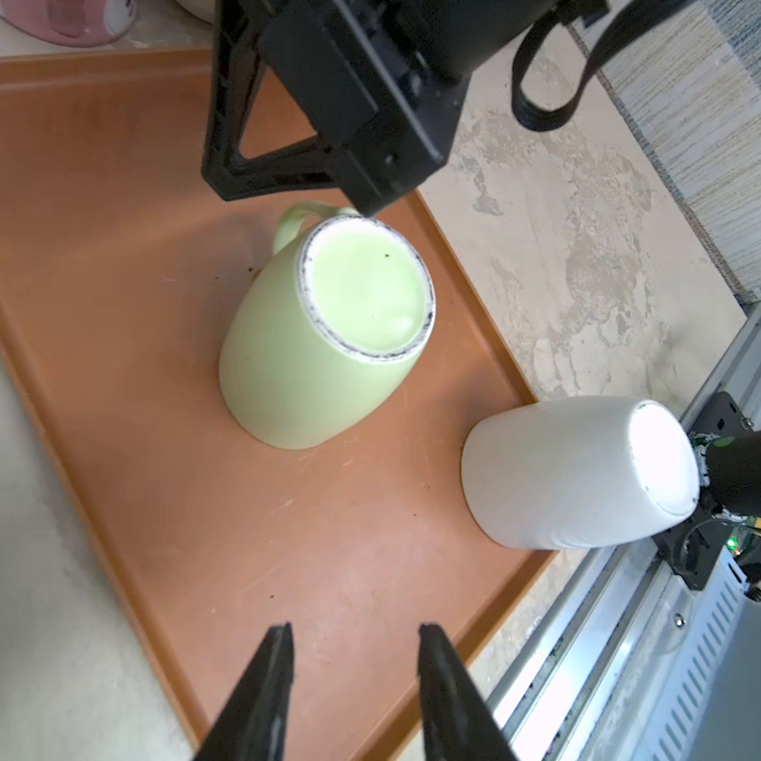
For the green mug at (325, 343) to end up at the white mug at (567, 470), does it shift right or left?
right

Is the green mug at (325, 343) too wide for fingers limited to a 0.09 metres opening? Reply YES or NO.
NO

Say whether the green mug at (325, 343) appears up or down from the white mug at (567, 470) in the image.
up

